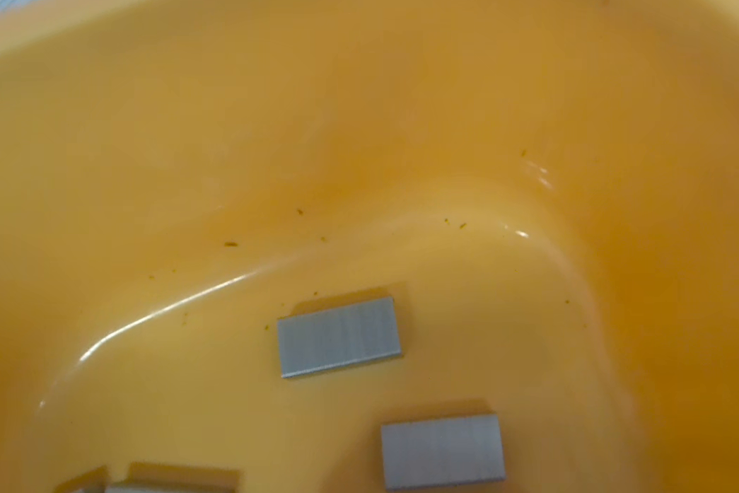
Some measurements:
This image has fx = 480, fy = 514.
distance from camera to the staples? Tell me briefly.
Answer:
It's 3.9in away.
